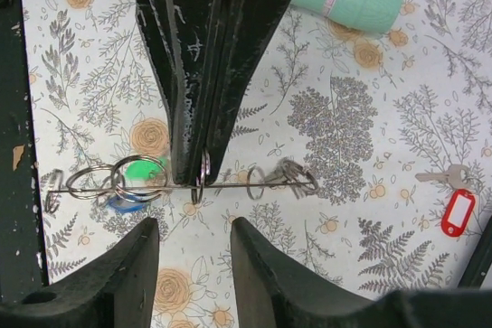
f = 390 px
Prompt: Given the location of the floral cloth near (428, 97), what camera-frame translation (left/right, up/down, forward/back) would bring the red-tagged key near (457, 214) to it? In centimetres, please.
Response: left by 1.4, then up by 11.8, then forward by 2.4

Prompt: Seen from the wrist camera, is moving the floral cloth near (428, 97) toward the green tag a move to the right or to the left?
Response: left

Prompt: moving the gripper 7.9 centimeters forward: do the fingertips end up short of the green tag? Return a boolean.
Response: true

